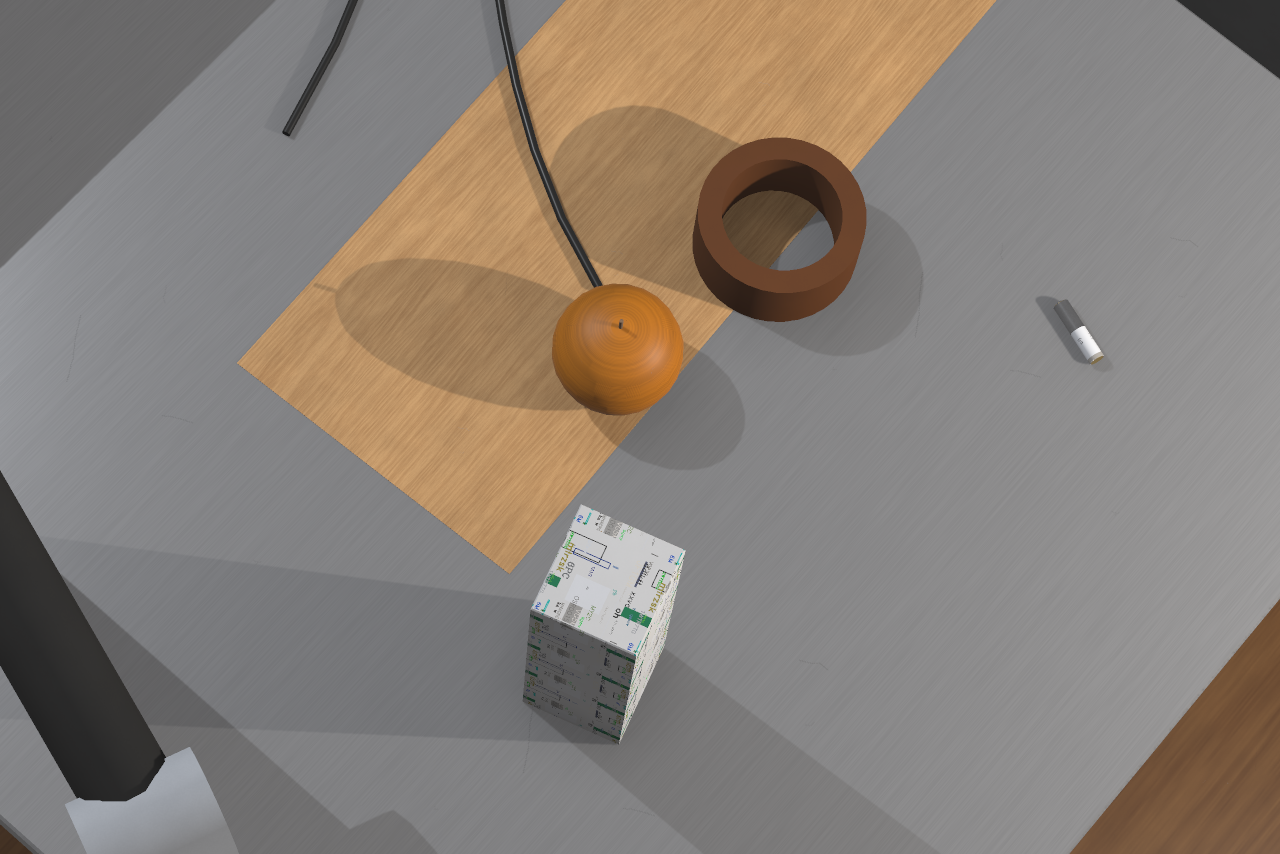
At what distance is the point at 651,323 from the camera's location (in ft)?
6.587

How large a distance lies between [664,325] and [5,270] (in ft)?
1.378

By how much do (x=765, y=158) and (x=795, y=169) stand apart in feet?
0.077

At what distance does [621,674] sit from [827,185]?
0.391m

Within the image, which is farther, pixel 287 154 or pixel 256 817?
pixel 287 154

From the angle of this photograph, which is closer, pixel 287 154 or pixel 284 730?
pixel 284 730

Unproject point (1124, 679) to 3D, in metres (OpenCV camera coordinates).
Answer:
(0.297, 0.155, 2.022)

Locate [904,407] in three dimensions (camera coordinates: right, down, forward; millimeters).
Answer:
(167, -12, 2075)

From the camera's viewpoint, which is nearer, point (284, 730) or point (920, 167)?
point (284, 730)

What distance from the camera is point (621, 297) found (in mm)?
2013

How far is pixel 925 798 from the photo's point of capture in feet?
6.525

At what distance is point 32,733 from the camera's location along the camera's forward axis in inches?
77.63

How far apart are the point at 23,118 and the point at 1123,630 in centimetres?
76.8

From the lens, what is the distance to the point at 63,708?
1.526m

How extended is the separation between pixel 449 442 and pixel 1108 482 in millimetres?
413

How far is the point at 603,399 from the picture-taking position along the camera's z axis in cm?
201.2

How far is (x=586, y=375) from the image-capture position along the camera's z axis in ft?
6.578

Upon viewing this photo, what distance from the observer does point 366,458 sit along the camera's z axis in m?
2.043

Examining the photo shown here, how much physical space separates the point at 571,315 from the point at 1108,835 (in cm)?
88.9

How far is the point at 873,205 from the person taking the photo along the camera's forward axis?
212.2 cm

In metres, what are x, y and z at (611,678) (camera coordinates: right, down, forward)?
(-0.016, 0.143, 1.869)
